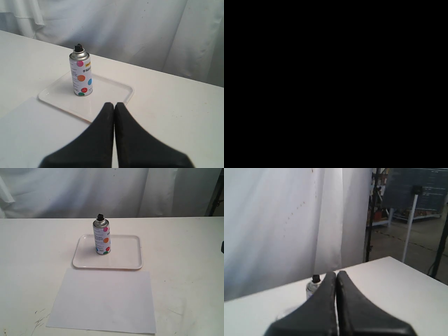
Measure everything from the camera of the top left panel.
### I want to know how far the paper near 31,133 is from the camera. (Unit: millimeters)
approx. 431 mm

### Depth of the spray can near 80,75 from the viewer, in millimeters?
approx. 488 mm

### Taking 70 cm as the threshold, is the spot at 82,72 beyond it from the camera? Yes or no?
no

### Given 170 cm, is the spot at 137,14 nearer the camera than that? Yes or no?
yes

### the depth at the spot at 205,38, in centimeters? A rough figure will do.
approx. 72 cm

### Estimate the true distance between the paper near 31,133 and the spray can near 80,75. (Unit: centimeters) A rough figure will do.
approx. 19 cm

